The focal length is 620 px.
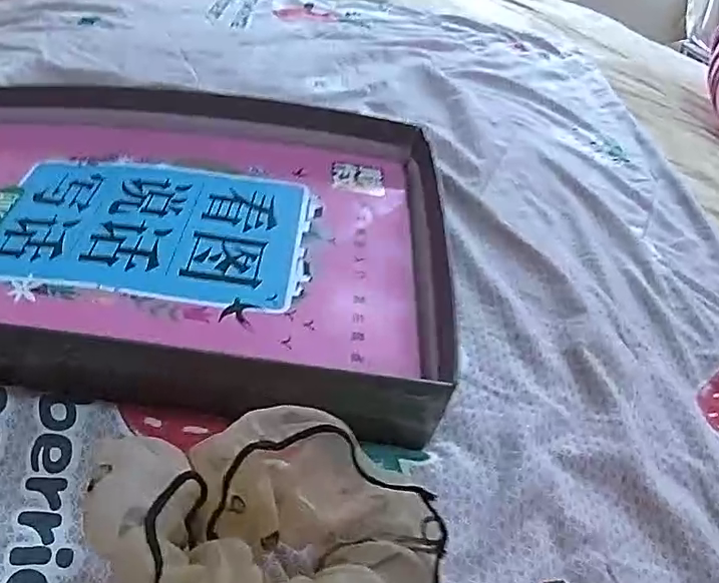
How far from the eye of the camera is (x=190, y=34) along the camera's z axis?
540 mm

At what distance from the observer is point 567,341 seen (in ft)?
0.972

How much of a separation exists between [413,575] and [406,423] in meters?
0.073

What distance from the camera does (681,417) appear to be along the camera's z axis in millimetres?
269

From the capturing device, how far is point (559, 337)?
0.298m

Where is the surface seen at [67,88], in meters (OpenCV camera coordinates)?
(-0.191, -0.148, 0.373)

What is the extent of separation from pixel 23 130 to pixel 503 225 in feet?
1.048

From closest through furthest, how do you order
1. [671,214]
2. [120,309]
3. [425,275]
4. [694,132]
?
[120,309], [425,275], [671,214], [694,132]

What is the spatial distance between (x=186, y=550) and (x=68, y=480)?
0.285ft

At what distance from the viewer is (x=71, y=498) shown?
0.183 m

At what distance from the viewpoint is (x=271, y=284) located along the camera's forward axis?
28.8cm

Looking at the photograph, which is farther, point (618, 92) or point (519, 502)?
point (618, 92)

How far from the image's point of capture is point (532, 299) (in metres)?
0.319

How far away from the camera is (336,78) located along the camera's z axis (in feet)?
1.623

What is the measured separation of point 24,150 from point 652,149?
21.25 inches

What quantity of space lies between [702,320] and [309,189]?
0.255 metres

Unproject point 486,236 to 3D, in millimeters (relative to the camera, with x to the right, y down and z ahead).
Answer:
(75, -33, 357)

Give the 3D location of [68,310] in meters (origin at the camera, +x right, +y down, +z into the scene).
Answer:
(-0.127, 0.005, 0.250)

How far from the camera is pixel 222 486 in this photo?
0.463 ft

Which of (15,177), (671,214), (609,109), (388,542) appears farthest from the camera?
(609,109)

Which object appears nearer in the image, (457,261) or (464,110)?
(457,261)

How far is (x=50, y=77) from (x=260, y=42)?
19.5cm

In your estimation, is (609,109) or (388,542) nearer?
(388,542)
